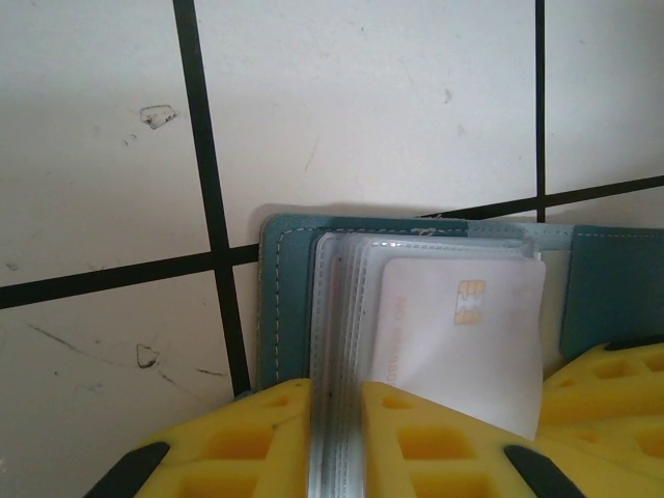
Q1. How much extra distance from the camera does pixel x=538, y=391 have compared with the card holder seen at x=285, y=301?
A1. approximately 0.027 m

Q2. Tell me if pixel x=135, y=292 is beyond 0.15 m from the camera. Reply YES or NO.
A2. NO

Q3. The pale credit card seen at x=457, y=343 to the card holder seen at x=285, y=301, how far?
A3. approximately 0.047 m

Q4. Say the depth of the pale credit card seen at x=457, y=343.
A4. approximately 0.107 m

Q5. Pixel x=560, y=399 and pixel x=618, y=155: which is further from the camera?
A5. pixel x=618, y=155

Q6. Any idea how far pixel x=538, y=391 is from pixel x=361, y=378?
A6. approximately 0.060 m

